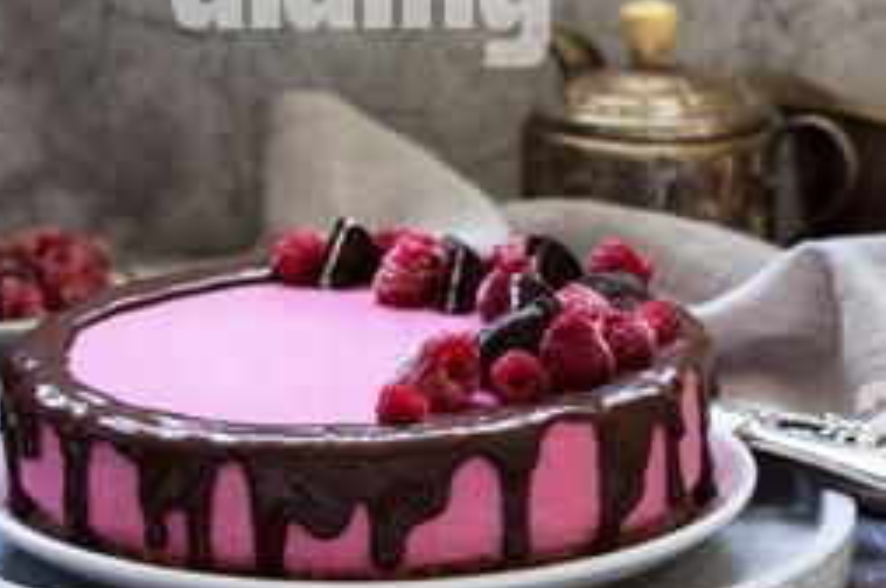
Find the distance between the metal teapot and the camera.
1.58 meters
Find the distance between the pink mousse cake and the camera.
1.15 meters
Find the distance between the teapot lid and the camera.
1.59 meters
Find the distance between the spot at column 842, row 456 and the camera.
1.27 meters
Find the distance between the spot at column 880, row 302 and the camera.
1.37 meters
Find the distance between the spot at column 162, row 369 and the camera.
1.25 meters
